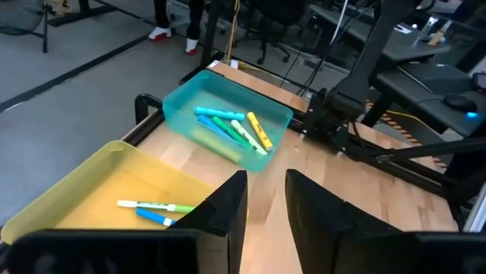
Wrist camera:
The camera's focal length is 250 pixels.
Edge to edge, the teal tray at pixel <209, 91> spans 0.269 m.
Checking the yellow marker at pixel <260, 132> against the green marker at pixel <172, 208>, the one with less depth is the green marker.
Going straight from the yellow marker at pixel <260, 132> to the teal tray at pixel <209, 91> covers 0.186 m.
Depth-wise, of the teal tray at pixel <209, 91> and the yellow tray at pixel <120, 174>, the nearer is the yellow tray.
